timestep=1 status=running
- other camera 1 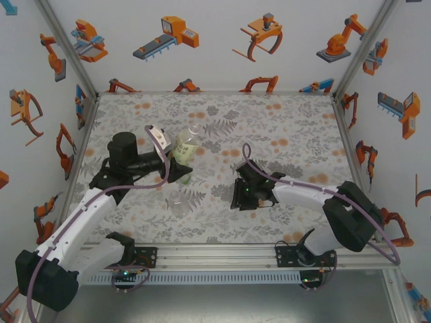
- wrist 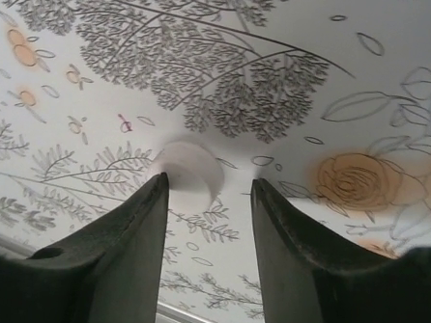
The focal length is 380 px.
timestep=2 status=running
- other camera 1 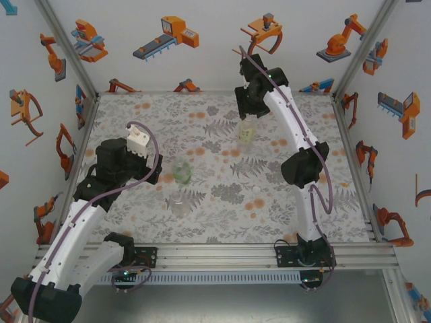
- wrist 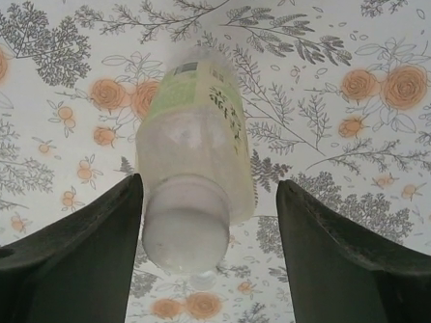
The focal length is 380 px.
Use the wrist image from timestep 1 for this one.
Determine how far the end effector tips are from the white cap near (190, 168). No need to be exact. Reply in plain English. Roughly 1 centimetre.
